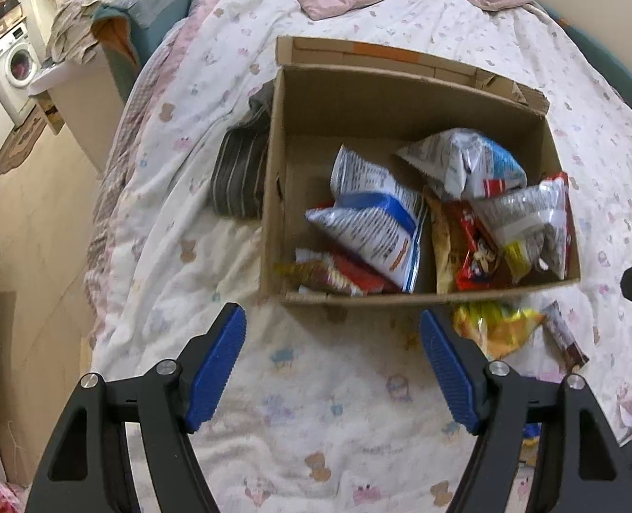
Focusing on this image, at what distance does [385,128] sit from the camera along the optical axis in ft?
0.918

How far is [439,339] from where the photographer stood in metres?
0.091

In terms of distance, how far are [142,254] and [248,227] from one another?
12.5cm

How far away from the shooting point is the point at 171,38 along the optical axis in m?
0.317

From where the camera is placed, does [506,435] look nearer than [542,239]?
Yes

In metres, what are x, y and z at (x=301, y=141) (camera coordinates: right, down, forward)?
(-0.017, -0.123, 0.296)

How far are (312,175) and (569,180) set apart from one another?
0.418 meters

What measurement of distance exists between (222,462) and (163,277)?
0.607ft

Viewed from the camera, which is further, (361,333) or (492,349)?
(361,333)

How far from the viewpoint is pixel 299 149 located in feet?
0.967

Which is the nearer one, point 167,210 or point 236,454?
point 236,454

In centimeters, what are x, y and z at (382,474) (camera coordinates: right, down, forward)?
(5.1, 18.5, 18.9)

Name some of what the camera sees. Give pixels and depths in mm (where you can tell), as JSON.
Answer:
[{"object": "patterned bedding", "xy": [330, 440], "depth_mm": 204}, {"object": "grey striped garment", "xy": [238, 181], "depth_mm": 279}, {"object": "small brown bar", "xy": [563, 339], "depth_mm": 222}, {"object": "washing machine", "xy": [14, 63]}, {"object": "open cardboard box", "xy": [278, 195]}, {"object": "yellow snack bag", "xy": [494, 323], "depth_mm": 192}]

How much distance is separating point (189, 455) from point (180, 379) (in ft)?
0.086

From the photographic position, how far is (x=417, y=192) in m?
0.274

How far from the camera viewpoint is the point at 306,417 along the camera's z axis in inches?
8.34

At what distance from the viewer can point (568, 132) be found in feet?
1.242

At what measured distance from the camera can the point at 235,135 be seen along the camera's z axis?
10.85 inches
